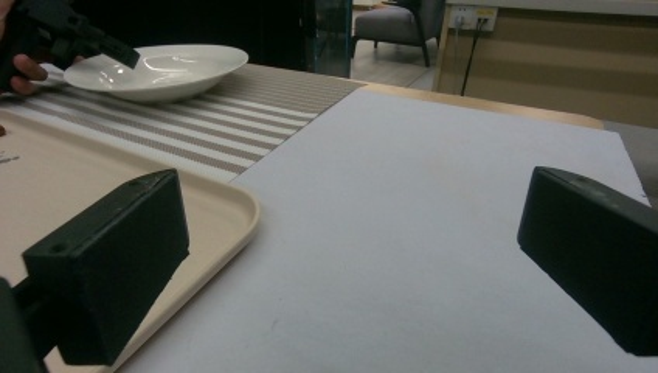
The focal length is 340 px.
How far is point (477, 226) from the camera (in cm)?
21.9
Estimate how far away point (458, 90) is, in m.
1.474
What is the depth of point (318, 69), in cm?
179.7
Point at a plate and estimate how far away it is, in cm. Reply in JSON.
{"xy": [163, 70], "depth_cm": 48.3}
